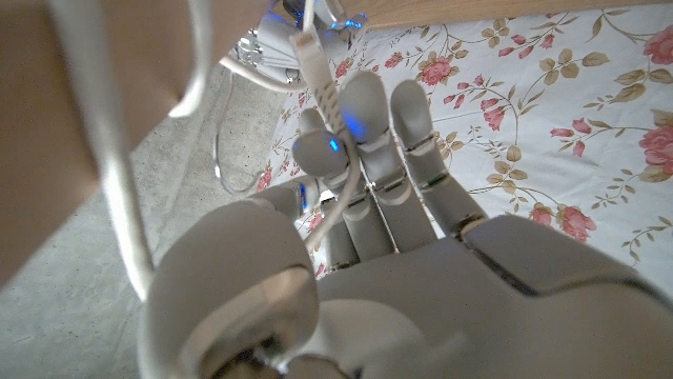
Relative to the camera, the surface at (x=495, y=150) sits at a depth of 36.3 cm.
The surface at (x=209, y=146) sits 82.0 cm from the camera.
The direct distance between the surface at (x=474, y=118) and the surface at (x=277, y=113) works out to 74.4 cm.
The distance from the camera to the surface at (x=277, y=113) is 93.7 cm.
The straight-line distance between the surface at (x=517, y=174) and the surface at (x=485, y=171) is 4.1 cm.
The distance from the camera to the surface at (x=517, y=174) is 33.5 cm.
